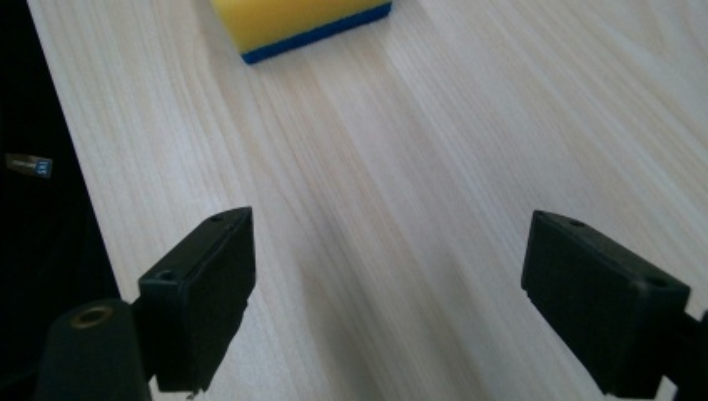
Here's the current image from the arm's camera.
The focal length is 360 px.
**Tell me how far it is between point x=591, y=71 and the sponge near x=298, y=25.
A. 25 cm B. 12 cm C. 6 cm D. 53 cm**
B

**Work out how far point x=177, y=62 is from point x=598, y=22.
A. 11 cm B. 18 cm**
B

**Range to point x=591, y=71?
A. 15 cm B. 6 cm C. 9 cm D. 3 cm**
A

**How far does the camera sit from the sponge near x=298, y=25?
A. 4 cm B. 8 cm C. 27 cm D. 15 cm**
D

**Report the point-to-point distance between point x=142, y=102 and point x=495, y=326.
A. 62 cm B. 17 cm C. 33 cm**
B

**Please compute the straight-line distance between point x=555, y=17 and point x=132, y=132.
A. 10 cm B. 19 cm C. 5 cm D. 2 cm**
B

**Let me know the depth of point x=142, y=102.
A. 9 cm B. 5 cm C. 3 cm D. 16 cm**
D

